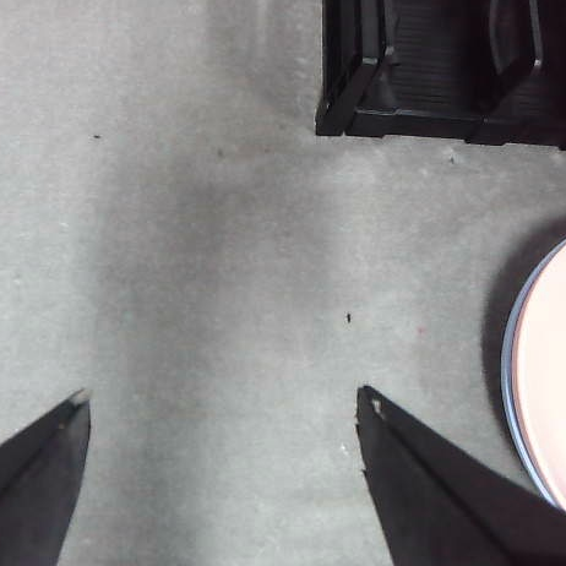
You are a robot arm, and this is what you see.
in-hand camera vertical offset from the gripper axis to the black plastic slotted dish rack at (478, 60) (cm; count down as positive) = -7.3
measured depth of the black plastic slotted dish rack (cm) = 35.8
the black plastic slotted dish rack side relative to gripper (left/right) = right
